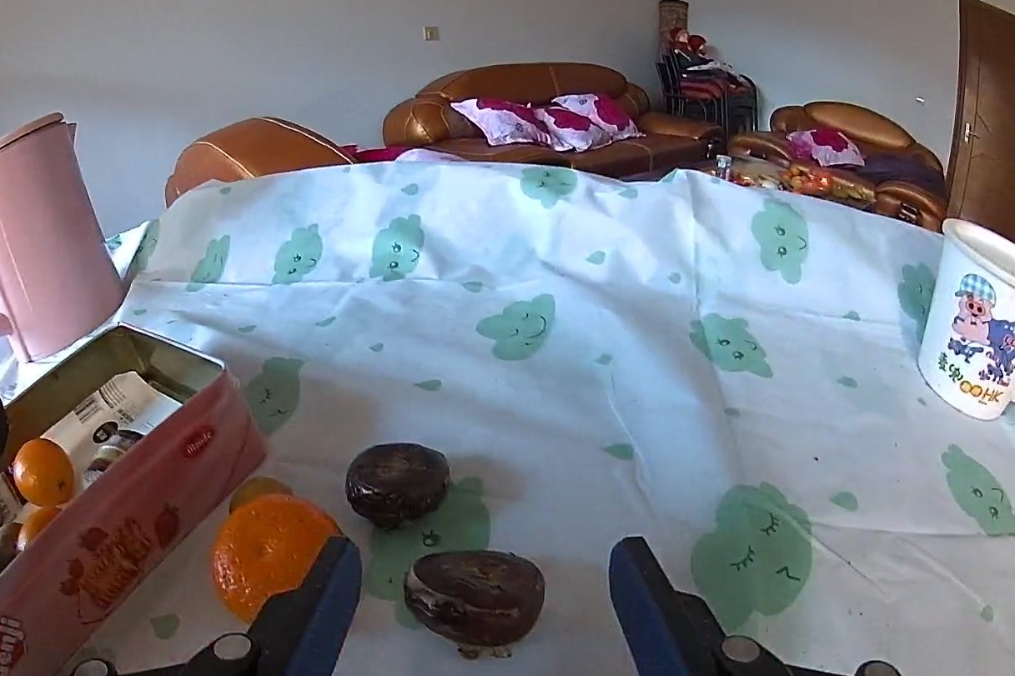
Query: To stretch a string straight from the camera to one object, which needs the shorter string, the pink kettle or the dark brown fruit @ x=394, y=481?
Result: the dark brown fruit
Query: In a NumPy image array indexed as img[row, col] with row 0 at the top, is the row index of the dark brown fruit @ x=394, y=481 larger than that of the pink kettle?
Result: yes
Query: If the image were wrongly displayed as its mirror image, which way would one look from the pink kettle to find the dark brown fruit @ x=394, y=481, left or right?
Result: left
Query: If the two objects were slid sideways until they lined up along the camera's line of sight, which would be blocked from view, the pink kettle or the dark brown fruit @ x=394, y=481?
Result: the pink kettle
Query: If the gripper were lined up over the pink kettle but meant to reach the dark brown fruit @ x=394, y=481, which way should it shift in the image, left or right?
Result: right
